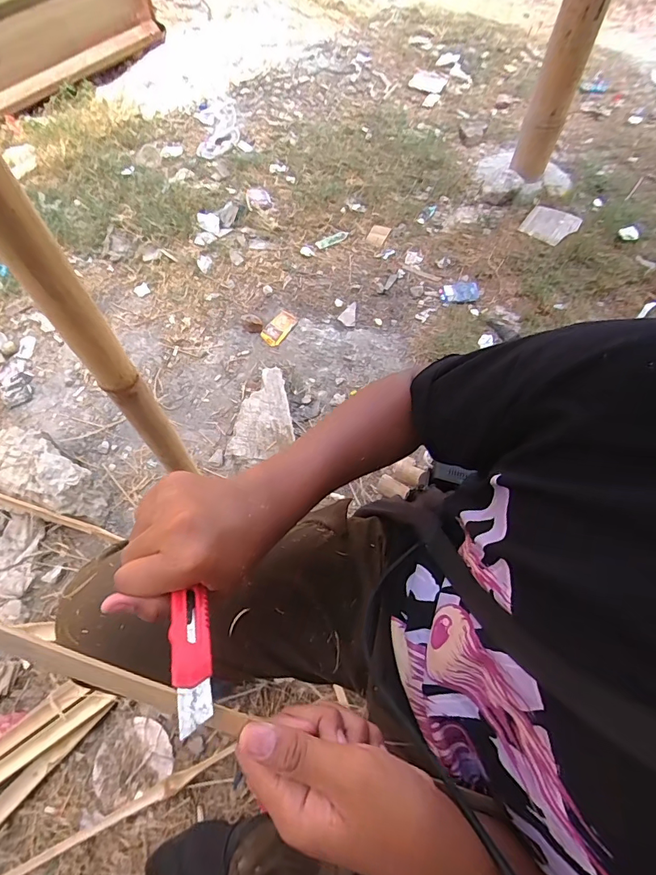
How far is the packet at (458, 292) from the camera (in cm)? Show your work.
Endpoints: (440, 292), (480, 292)
True size ≈ 11.5 cm
Apparent size = 480 − 440 = 40 px
Focal length ≈ 430 px
Depth = focal length × true size / apparent size = 430 × 11.5 / 40 = 123.6 cm
